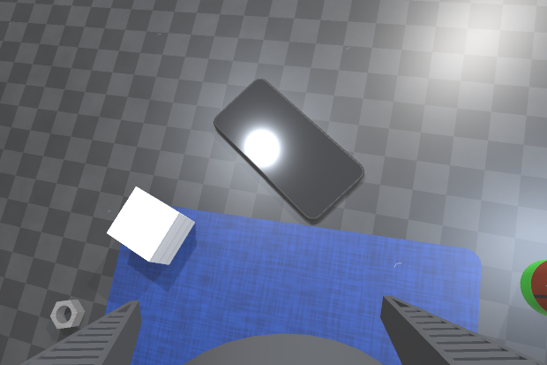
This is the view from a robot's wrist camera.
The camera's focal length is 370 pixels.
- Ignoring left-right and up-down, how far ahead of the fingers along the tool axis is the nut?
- About 187 millimetres along the axis.
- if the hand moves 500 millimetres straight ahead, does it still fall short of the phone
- nope
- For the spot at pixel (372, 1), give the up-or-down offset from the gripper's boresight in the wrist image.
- I'd say 155 millimetres up.
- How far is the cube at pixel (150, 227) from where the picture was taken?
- Somewhere near 323 millimetres.
